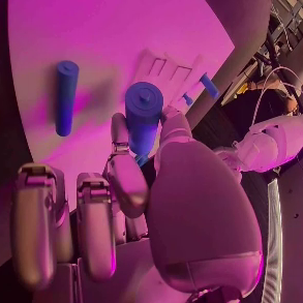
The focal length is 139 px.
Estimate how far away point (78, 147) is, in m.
0.157
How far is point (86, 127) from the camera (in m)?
0.141
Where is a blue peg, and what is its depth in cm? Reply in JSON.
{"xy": [65, 95], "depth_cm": 7.8}
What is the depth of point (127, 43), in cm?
9.9
